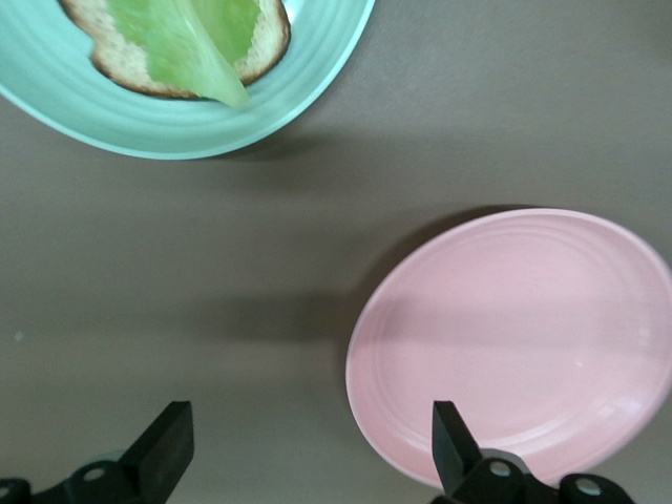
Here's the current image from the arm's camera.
1. Estimate the left/right move needed to align the gripper with the pink plate @ (528,317). (Unit: inches) Format: JSON Positive means right.
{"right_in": 5.0}
2. How far apart are the fingertips and the pale green plate @ (49,79)? (Unit: inches) Format: JSON
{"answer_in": 7.6}
3. Seen from my wrist camera, is the pink plate @ (528,317) above or below my line, and how far? (Unit: inches) Format: JSON Use signs: + is down.
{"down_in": -0.7}
4. The pink plate @ (528,317) — depth? (Unit: inches) Format: JSON
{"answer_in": 9.8}
